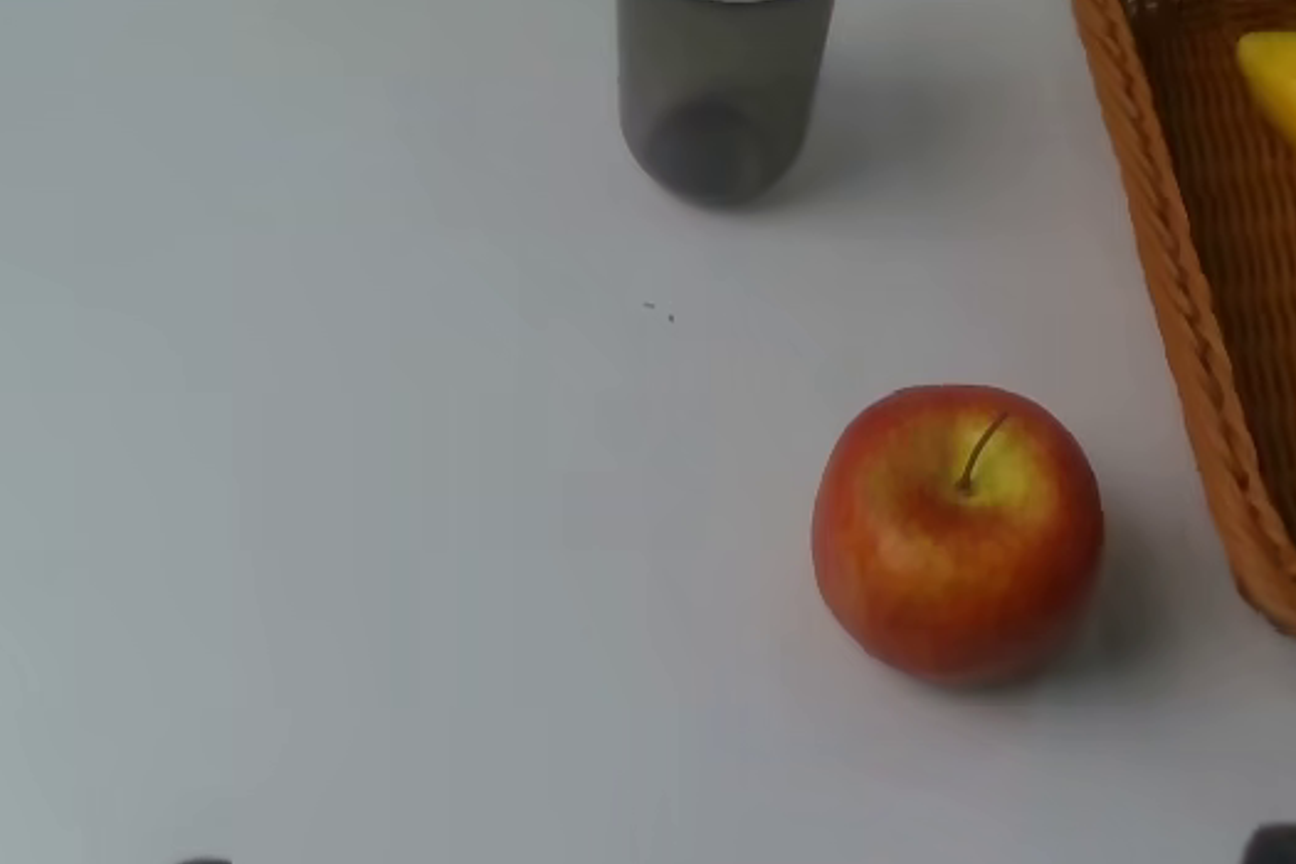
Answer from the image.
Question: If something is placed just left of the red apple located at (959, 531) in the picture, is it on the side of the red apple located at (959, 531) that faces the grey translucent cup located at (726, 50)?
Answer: yes

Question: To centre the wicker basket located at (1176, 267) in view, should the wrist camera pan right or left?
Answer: right

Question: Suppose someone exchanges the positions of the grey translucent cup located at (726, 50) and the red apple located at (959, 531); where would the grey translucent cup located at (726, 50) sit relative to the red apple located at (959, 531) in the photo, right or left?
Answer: right

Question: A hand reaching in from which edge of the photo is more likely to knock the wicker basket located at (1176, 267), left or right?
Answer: right

